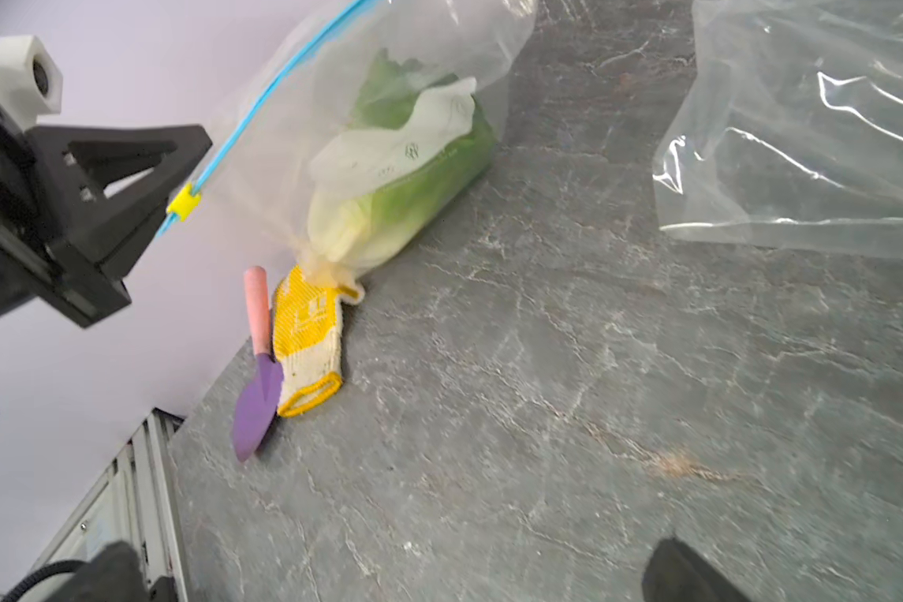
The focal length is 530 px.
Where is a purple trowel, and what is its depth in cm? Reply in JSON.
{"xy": [263, 391], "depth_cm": 51.5}
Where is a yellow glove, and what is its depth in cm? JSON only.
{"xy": [305, 332], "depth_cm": 51.2}
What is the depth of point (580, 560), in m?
0.281
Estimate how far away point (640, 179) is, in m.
0.370
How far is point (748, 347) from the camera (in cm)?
27.9
